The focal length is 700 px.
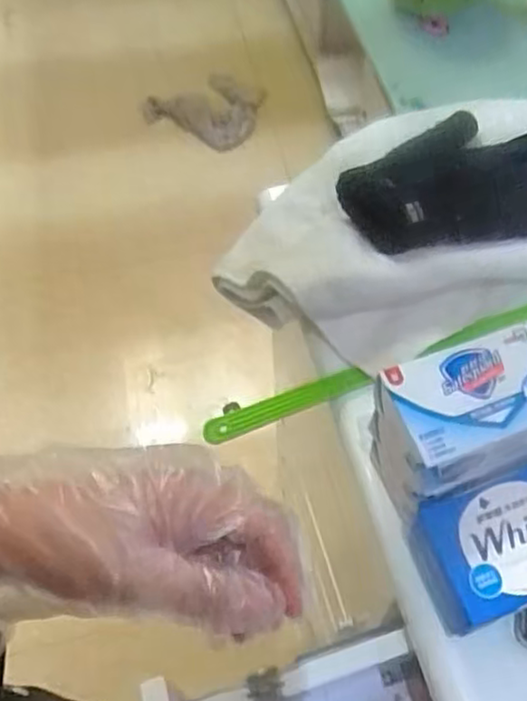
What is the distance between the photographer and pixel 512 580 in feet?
1.20

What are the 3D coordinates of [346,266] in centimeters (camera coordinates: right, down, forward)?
(5.8, -5.9, 48.2)

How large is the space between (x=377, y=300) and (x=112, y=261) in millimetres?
1370

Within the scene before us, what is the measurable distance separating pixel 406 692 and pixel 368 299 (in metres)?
0.29

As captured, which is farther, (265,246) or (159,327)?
(159,327)

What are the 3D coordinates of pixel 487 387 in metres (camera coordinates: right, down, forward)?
(0.125, 0.021, 0.381)

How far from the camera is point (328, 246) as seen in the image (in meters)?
0.52

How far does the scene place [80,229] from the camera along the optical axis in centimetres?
181.8

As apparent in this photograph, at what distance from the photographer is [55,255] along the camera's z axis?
1.84 m

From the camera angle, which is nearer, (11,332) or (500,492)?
(500,492)

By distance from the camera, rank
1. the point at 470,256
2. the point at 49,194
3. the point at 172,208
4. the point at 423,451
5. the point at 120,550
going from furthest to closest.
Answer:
the point at 49,194
the point at 172,208
the point at 470,256
the point at 423,451
the point at 120,550

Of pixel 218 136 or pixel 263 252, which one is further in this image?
pixel 218 136

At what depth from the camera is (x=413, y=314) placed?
1.783ft

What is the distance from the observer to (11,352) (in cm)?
185.6

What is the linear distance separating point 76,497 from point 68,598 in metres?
0.04

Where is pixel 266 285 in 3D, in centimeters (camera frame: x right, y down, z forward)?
(0.3, -4.7, 50.7)

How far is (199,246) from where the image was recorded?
5.546 feet

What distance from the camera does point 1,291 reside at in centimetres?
190.3

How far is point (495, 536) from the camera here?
37.8 centimetres

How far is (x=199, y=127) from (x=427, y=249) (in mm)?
1767

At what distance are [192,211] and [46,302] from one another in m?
0.46

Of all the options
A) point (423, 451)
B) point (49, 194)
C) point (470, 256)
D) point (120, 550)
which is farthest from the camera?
point (49, 194)

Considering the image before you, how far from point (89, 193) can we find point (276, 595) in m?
1.65
